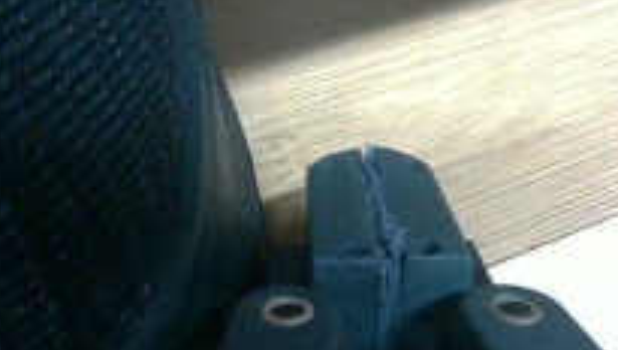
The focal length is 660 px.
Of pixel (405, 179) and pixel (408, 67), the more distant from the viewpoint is pixel (408, 67).
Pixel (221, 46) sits 0.144 m from the camera.
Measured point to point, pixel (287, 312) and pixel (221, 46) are 0.087 m apart.
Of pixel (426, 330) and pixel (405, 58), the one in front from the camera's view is pixel (426, 330).
